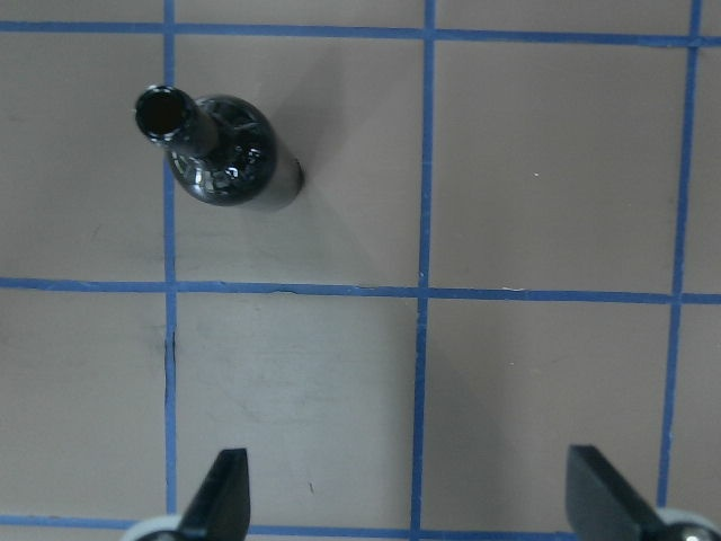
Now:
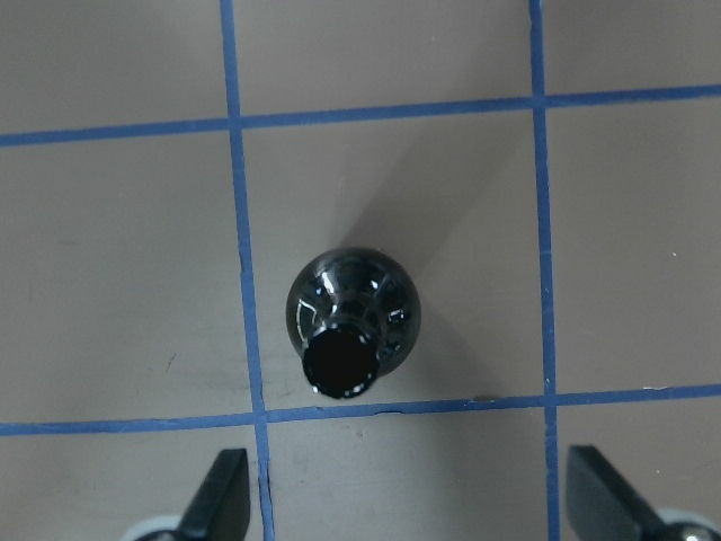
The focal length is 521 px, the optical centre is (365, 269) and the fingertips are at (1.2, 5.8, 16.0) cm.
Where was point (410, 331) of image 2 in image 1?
[264, 168]
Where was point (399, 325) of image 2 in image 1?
[254, 162]
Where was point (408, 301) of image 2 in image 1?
[270, 149]
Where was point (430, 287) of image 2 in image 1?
[327, 185]
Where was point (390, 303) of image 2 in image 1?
[249, 140]
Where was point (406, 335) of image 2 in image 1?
[260, 170]
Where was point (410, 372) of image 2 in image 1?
[303, 256]
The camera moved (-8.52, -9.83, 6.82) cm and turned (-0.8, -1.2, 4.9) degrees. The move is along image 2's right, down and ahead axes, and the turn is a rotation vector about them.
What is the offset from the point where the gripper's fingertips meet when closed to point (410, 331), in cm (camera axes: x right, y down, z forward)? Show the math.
In image 1: (264, 168)
Lens distortion: small
Without the rotation = (264, 168) rotated by (0.8, 1.2, -4.9) degrees = (266, 169)
Disparity in y = 169 - 331 = -162 px
Pixels from centre = 169 - 269 = -100 px
Depth = (focal length × move down - pixels from centre × move ahead) / disparity = (521 × (-9.83) - (-100) × 6.82) / (-162) = (-5121.43 - (-682)) / (-162) = -4439.43 / (-162) = 27.4 cm
Right of the camera = (x - centre x) × depth / focal length = (410 - 365) × 27.4 / 521 = 2.4 cm
Down from the camera = (y - centre y) × depth / focal length = (331 - 269) × 27.4 / 521 = 3.3 cm
From the fingertips = (right, down, depth) - fingertips = (2.4, 3.3, 27.4) - (1.2, 5.8, 16.0) = (1.2, -2.5, 11.4) cm
Between the fingers? no
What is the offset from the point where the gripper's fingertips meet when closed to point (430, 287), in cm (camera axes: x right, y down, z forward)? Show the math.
In image 1: (327, 185)
Lens distortion: small
Without the rotation = (327, 185) rotated by (0.8, 1.2, -4.9) degrees = (331, 181)
Disparity in y = 181 - 287 = -106 px
Pixels from centre = 181 - 269 = -88 px
Depth = (focal length × move down - pixels from centre × move ahead) / disparity = (521 × (-9.83) - (-88) × 6.82) / (-106) = (-5121.43 - (-600.16)) / (-106) = -4521.27 / (-106) = 42.7 cm
Right of the camera = (x - centre x) × depth / focal length = (430 - 365) × 42.7 / 521 = 5.3 cm
Down from the camera = (y - centre y) × depth / focal length = (287 - 269) × 42.7 / 521 = 1.5 cm
From the fingertips = (right, down, depth) - fingertips = (5.3, 1.5, 42.7) - (1.2, 5.8, 16.0) = (4.1, -4.3, 26.7) cm
Between the fingers? no
